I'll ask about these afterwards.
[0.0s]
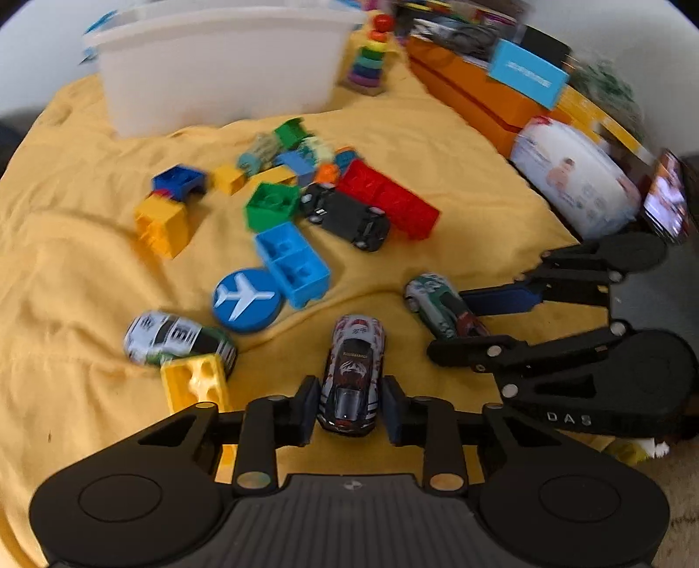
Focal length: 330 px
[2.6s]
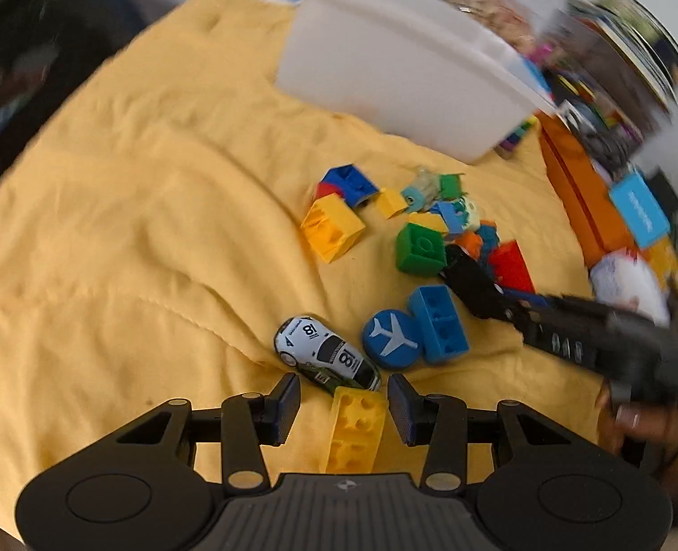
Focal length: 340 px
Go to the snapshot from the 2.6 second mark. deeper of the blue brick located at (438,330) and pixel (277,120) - Pixel (277,120).
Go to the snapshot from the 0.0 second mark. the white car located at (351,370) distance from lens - 14.2 centimeters.
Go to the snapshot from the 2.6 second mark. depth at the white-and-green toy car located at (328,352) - 16.7 centimeters.
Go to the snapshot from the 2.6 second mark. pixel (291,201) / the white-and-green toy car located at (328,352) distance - 11.2 centimeters.
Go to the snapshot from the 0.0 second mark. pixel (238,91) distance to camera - 24.8 centimeters.
